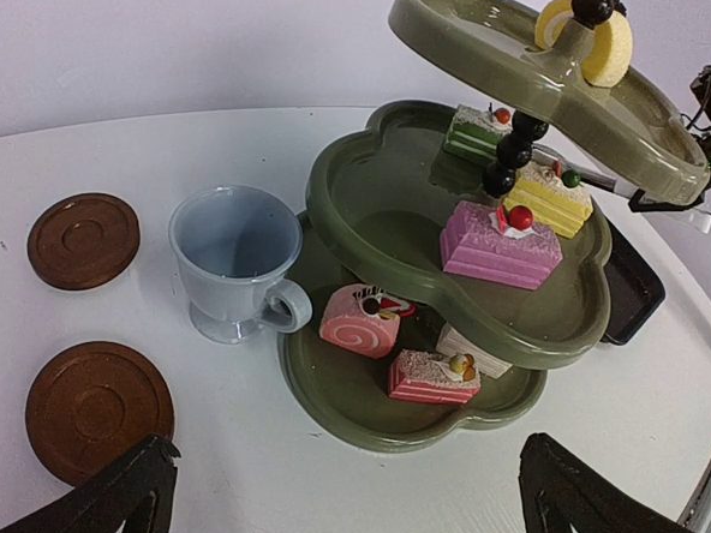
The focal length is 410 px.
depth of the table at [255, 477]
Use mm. 243 mm.
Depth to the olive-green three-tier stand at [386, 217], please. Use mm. 244 mm.
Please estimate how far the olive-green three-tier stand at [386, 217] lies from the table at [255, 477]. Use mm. 191 mm.
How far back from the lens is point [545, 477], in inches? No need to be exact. 3 in.
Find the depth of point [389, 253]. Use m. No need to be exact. 0.22 m.
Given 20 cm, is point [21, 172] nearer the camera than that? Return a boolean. False
